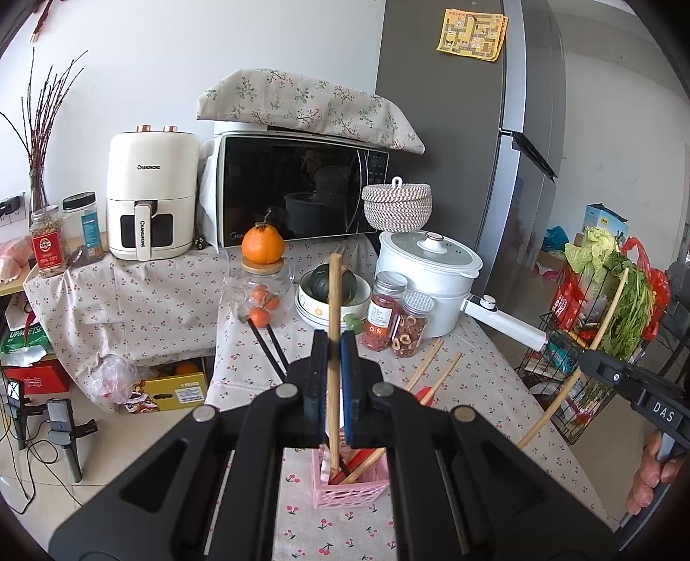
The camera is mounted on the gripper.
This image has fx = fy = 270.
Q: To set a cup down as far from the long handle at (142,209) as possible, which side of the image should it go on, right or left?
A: right
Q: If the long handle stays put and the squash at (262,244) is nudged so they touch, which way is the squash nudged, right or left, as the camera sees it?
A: left
